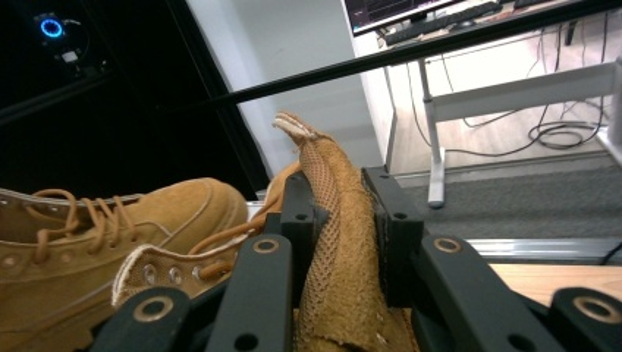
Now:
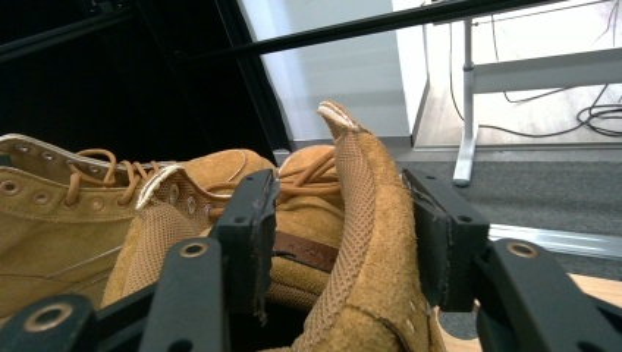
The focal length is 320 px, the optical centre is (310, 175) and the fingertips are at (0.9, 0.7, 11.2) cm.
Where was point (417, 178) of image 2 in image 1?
[371, 177]
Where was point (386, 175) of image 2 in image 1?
[349, 181]
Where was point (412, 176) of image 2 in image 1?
[368, 176]
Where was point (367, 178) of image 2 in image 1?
[330, 186]
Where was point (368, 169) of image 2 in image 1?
[331, 175]
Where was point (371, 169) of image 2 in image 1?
[334, 175]
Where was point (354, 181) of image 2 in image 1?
[317, 190]
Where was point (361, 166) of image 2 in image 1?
[323, 173]
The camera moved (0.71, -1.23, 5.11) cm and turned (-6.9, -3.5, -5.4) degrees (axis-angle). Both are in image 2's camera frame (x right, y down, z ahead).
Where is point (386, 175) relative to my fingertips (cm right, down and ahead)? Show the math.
In image 1: (349, 181)
Lens distortion: small
With the camera's turn undone = (349, 181) rotated by (6.9, 3.5, 5.4) degrees = (370, 147)
Parallax in y = 147 - 175 = -28 px
Pixels from centre = 147 - 175 = -28 px
Depth = (focal length · move down - pixels from centre · move ahead) / parallax = (320 · (-1.23) - (-28) · 5.11) / (-28) = (-393.6 - (-143.08)) / (-28) = -250.52 / (-28) = 8.9 cm
Right of the camera = (x - centre x) · depth / focal length = (386 - 310) · 8.9 / 320 = 2.1 cm
Down from the camera = (y - centre y) · depth / focal length = (175 - 175) · 8.9 / 320 = 0.0 cm
From the fingertips = (right, down, depth) - fingertips = (2.1, 0.0, 8.9) - (0.9, 0.7, 11.2) = (1.2, -0.7, -2.3) cm
If I closed now, would that point be between the fingertips? maybe
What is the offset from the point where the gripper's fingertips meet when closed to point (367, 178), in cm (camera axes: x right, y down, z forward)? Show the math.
In image 1: (330, 186)
Lens distortion: small
With the camera's turn undone = (330, 186) rotated by (6.9, 3.5, 5.4) degrees = (350, 150)
Parallax in y = 150 - 178 = -28 px
Pixels from centre = 150 - 175 = -25 px
Depth = (focal length · move down - pixels from centre · move ahead) / parallax = (320 · (-1.23) - (-25) · 5.11) / (-28) = (-393.6 - (-127.75)) / (-28) = -265.85 / (-28) = 9.5 cm
Right of the camera = (x - centre x) · depth / focal length = (367 - 310) · 9.5 / 320 = 1.7 cm
Down from the camera = (y - centre y) · depth / focal length = (178 - 175) · 9.5 / 320 = 0.1 cm
From the fingertips = (right, down, depth) - fingertips = (1.7, 0.1, 9.5) - (0.9, 0.7, 11.2) = (0.8, -0.6, -1.7) cm
If I closed now, would that point be between the fingertips? maybe
